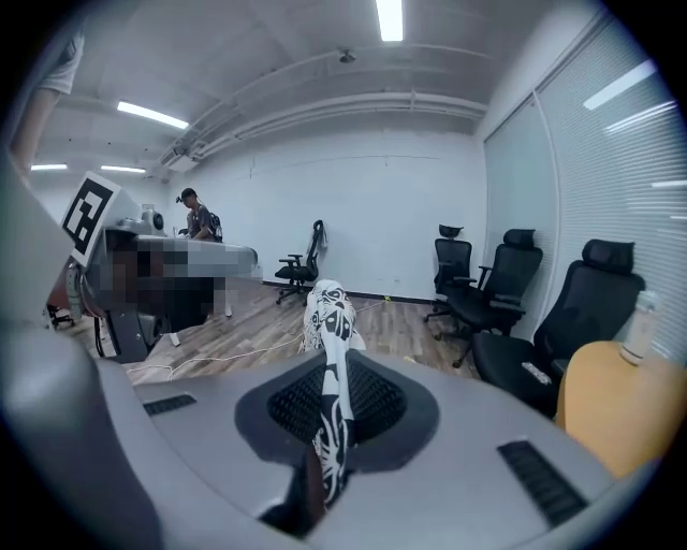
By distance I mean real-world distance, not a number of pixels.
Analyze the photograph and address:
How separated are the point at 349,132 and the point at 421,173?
1227 millimetres

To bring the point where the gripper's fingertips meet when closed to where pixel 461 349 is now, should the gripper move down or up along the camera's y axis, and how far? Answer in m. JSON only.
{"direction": "down", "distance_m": 0.663}

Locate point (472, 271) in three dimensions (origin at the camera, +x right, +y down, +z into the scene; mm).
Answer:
(1775, 6, 1901)

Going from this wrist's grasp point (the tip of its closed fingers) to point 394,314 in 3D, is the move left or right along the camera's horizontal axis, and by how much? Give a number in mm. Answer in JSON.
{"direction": "right", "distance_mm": 624}

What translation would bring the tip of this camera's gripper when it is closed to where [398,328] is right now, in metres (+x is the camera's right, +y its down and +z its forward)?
(0.577, 0.556, 1.505)

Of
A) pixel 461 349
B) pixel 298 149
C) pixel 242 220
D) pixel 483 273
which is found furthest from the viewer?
pixel 242 220

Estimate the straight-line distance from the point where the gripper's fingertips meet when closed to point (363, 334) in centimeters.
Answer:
150.6

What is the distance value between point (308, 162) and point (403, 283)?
2.33 meters

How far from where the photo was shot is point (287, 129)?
2.15 metres

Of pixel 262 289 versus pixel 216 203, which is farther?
pixel 216 203

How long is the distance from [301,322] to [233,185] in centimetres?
302.6

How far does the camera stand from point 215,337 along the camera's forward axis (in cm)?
118.3

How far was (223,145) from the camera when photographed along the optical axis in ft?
6.83

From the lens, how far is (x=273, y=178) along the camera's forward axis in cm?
239.1

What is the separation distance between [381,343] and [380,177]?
2.06 meters

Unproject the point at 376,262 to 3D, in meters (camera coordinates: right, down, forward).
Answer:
(0.446, -0.118, 2.279)

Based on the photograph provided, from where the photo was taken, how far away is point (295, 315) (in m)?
1.79

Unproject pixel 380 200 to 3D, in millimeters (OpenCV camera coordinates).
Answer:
(488, -971, 2090)

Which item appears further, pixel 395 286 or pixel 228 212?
pixel 228 212

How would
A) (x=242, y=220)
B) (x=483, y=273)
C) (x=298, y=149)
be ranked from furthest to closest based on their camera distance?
(x=242, y=220)
(x=298, y=149)
(x=483, y=273)

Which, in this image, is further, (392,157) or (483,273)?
(392,157)

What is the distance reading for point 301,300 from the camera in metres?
2.21

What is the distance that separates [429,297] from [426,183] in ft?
5.24

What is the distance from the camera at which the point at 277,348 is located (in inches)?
47.33

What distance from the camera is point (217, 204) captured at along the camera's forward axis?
2.82 metres

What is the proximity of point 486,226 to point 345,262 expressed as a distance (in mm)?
1981

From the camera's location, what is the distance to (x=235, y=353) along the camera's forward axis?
1050 millimetres
